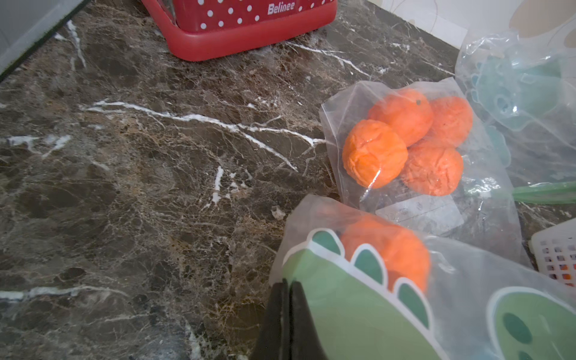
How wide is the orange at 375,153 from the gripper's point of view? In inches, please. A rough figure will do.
3 in
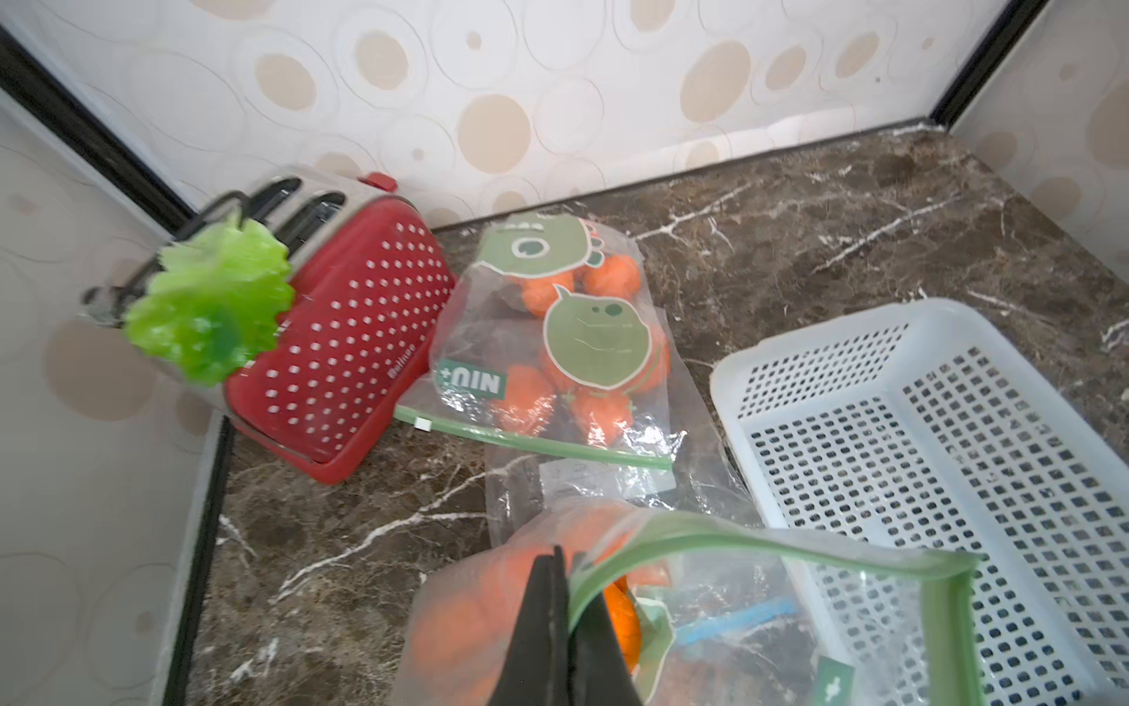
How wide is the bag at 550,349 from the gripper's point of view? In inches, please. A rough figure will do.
9 in
